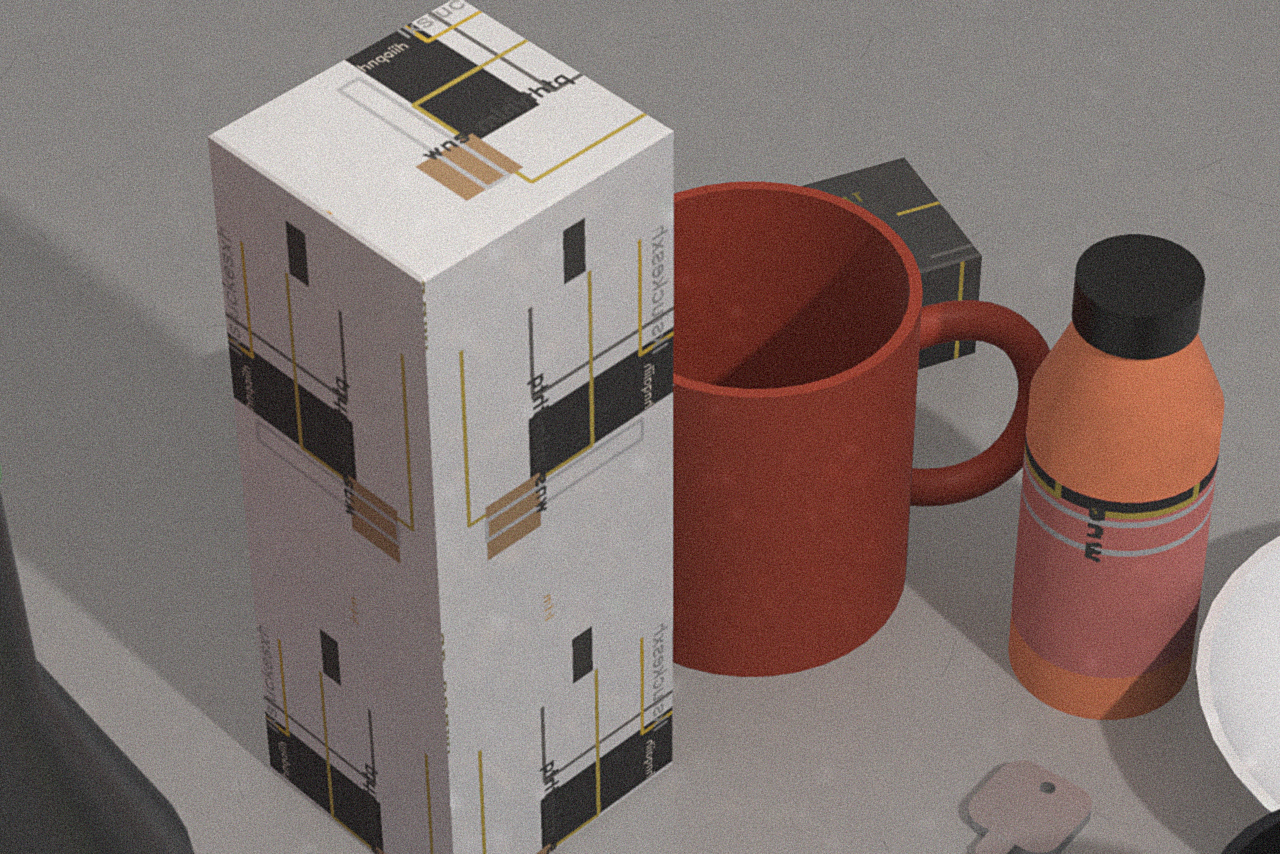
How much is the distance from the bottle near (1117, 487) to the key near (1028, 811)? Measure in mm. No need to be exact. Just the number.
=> 85
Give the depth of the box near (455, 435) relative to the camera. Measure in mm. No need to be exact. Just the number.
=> 819
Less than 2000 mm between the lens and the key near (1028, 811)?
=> Yes.
